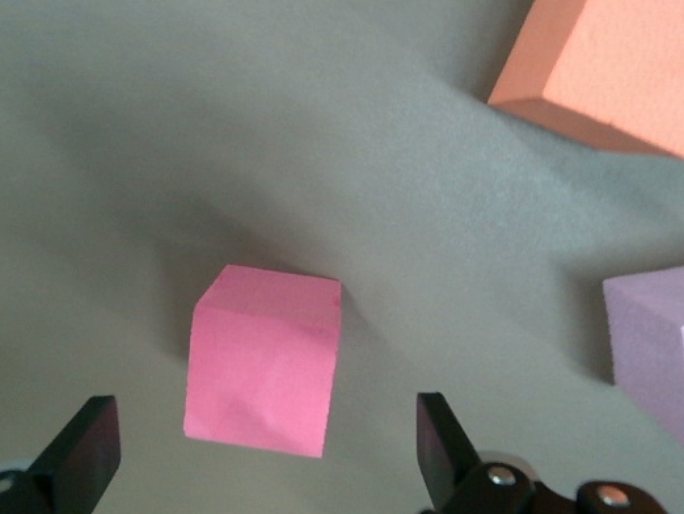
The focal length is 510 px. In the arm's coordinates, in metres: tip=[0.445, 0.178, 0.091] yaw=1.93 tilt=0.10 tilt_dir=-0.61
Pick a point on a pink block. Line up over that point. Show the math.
Pink block: at (265, 331)
Where the gripper would land: (279, 359)
Offset right in the picture ≈ -0.005 m
Offset up in the picture ≈ 0.012 m
Picture right, in the arm's axes = (cos(yaw), sin(yaw)) = (cos(1.93), sin(1.93)) = (-0.352, 0.936)
Picture up, in the arm's axes = (-sin(yaw), cos(yaw)) = (-0.936, -0.352)
Move = offset right × picture right + offset up × picture up = -0.005 × (-0.352, 0.936) + 0.012 × (-0.936, -0.352) = (-0.009, -0.009) m
New position = tip + move = (0.445, 0.178) + (-0.009, -0.009) = (0.436, 0.169) m
Length of the move = √((-0.009)² + (-0.009)²) = 0.013 m
Lined up before moving (within 0.02 m)? 0.013 < 0.02, so yes
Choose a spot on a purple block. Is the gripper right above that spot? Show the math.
Purple block: at (661, 311)
Where the gripper would land: (279, 359)
Offset right in the picture ≈ 0.156 m
Offset up in the picture ≈ 0.011 m
Picture right, in the arm's axes = (cos(yaw), sin(yaw)) = (cos(1.93), sin(1.93)) = (-0.352, 0.936)
Picture up, in the arm's axes = (-sin(yaw), cos(yaw)) = (-0.936, -0.352)
Move = offset right × picture right + offset up × picture up = 0.156 × (-0.352, 0.936) + 0.011 × (-0.936, -0.352) = (-0.065, 0.142) m
New position = tip + move = (0.445, 0.178) + (-0.065, 0.142) = (0.380, 0.320) m
Length of the move = √((-0.065)² + 0.142²) = 0.156 m
Lined up (within 0.02 m)? 0.156 ≥ 0.02, so no
